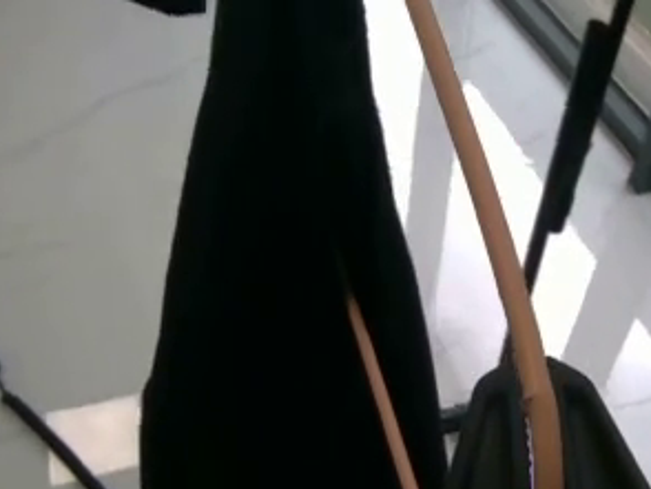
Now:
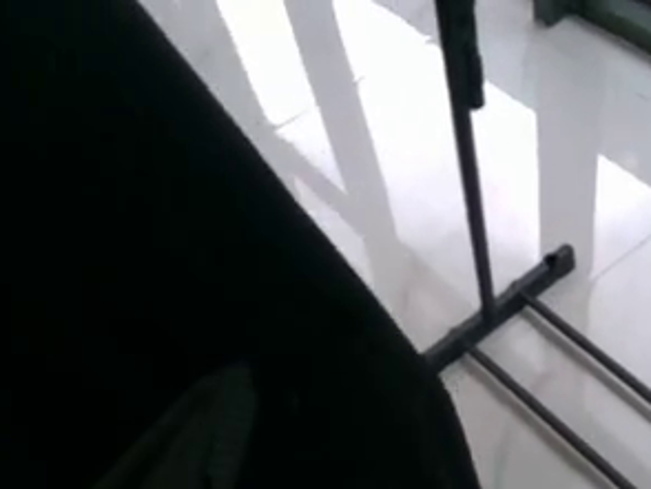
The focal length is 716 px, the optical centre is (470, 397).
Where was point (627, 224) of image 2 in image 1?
[636, 381]
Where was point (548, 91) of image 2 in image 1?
[616, 246]
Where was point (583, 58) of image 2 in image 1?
out of view
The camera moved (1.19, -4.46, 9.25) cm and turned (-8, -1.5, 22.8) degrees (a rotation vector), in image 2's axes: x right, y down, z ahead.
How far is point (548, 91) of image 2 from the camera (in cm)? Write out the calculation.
In image 1: (616, 246)
Lens distortion: small
With the camera's turn undone = (616, 246) rotated by (8, 1.5, -22.8) degrees = (548, 87)
Parallax in y = 87 - 91 = -4 px, too small to triangulate
Depth by eye ~ 165.0 cm
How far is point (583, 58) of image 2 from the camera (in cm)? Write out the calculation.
In image 1: out of view, so can't triangulate
Depth by eye ~ 169.2 cm
